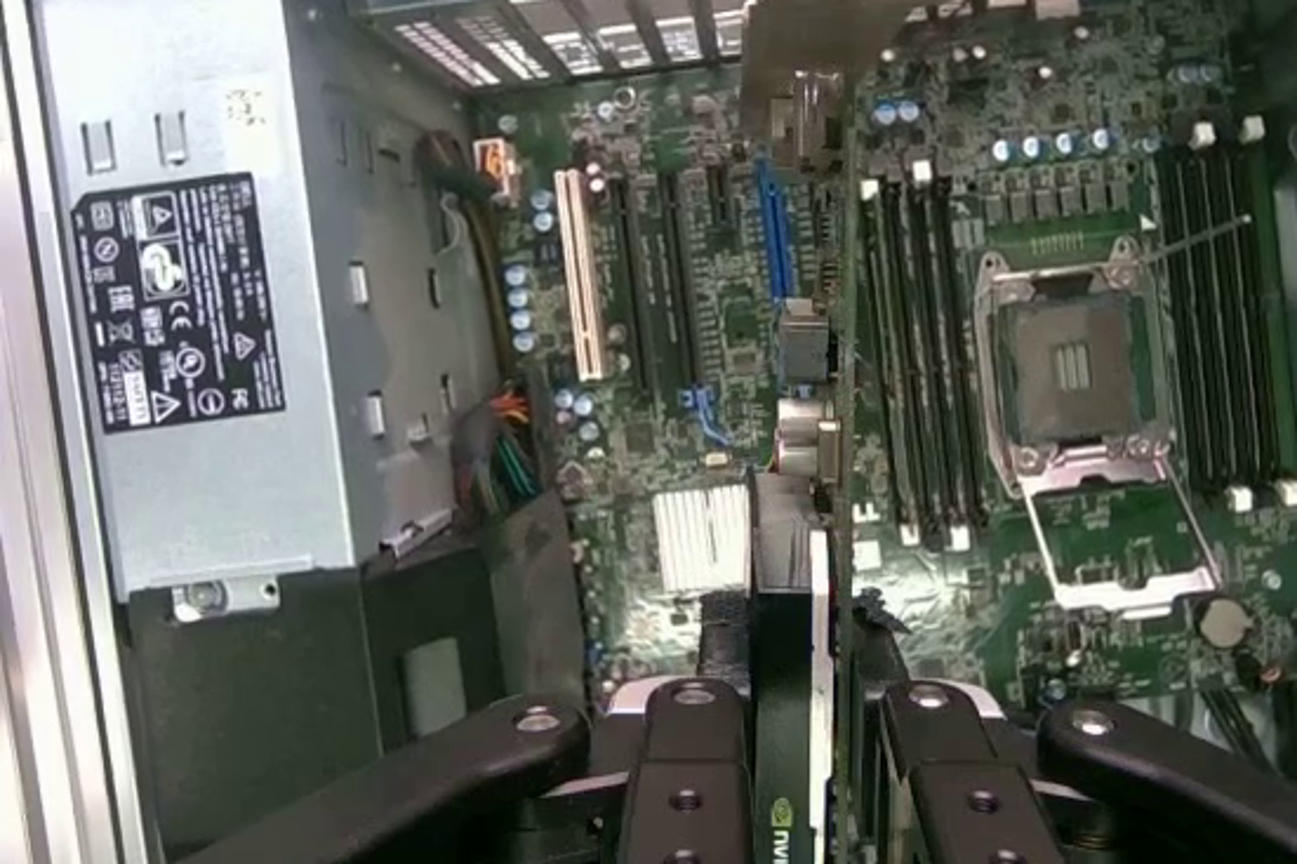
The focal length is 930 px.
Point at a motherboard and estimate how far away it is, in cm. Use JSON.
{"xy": [1069, 432], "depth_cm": 38.2}
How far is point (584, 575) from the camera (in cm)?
39.0
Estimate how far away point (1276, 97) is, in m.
0.369
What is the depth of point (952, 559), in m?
0.387
